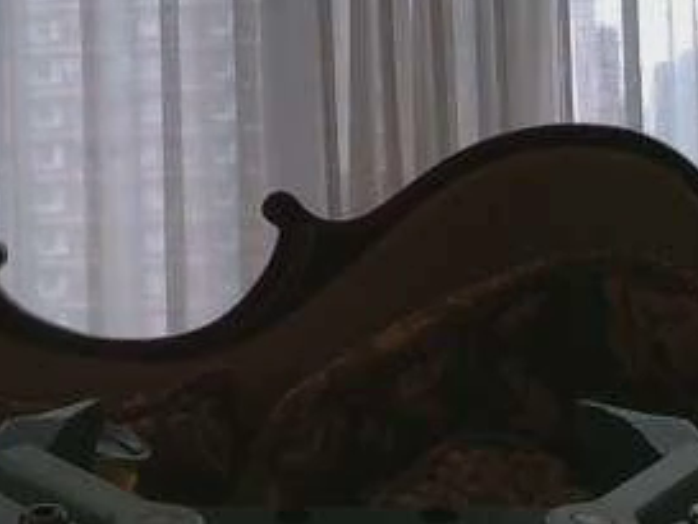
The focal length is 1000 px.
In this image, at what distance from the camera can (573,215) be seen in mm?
1718

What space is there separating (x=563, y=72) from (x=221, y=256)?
92.1cm

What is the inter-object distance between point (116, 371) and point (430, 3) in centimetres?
116.3

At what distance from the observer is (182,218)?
7.827 feet

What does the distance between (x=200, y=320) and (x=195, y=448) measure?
0.830 meters

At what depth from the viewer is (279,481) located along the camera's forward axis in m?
1.500

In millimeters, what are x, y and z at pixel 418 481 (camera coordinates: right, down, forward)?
(93, 299, 1403)

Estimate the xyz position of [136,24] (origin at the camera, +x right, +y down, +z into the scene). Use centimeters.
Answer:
(-51.2, -57.5, 235.7)

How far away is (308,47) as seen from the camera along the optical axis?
7.732ft

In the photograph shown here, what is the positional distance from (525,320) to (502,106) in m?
0.980

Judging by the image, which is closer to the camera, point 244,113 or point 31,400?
point 31,400

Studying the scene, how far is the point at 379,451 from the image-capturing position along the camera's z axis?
4.876ft

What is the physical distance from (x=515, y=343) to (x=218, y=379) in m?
0.482

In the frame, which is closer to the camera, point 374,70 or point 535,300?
point 535,300

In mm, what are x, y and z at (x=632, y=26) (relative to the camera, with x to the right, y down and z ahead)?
(664, -555, 2351)

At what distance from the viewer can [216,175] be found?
2377 mm

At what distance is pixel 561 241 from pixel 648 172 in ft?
0.664

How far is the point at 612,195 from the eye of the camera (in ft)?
5.676

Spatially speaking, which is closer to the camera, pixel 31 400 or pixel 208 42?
pixel 31 400

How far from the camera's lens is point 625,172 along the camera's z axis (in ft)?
5.713

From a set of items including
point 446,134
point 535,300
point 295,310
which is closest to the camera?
point 535,300

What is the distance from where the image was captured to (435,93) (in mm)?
2358

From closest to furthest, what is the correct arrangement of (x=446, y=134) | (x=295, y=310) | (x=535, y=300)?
1. (x=535, y=300)
2. (x=295, y=310)
3. (x=446, y=134)
